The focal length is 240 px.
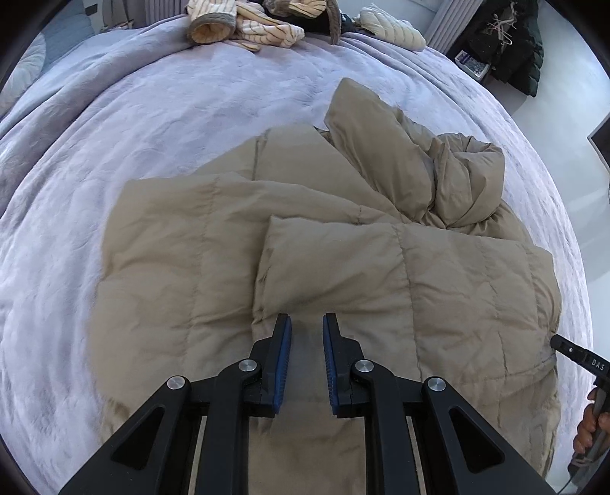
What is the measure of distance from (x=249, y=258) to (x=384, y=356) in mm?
98

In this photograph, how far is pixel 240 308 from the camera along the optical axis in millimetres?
127

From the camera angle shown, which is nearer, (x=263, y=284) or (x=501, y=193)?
(x=263, y=284)

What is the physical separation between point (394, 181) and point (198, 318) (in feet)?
0.588

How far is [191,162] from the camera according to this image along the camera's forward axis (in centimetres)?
20.3

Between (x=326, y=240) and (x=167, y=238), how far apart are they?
102 millimetres

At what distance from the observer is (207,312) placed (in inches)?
4.82

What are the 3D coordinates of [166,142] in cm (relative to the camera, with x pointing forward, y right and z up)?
(20.9, -15.9, 13.4)

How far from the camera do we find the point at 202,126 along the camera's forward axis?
22.4 cm

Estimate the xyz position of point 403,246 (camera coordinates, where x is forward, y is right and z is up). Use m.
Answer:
(0.154, 0.067, 0.010)

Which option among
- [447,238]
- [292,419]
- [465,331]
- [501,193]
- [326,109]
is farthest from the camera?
[326,109]

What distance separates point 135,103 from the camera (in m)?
0.234

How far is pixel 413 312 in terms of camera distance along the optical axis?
0.136 m

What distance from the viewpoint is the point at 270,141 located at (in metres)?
0.168

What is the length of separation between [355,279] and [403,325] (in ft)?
0.140

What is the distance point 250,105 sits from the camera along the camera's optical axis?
0.821 feet

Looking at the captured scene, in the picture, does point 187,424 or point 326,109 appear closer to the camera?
point 187,424
